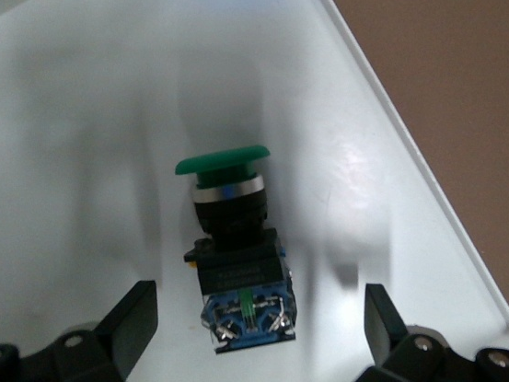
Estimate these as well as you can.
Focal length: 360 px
With depth held fixed, what translation aligns the gripper with the green cap? Answer in a sentence.

Adjust 1.5 cm to the left and 6.0 cm up.

How far back from the lens is the green cap? Answer in a sentence.

It's roughly 14.3 cm from the lens.

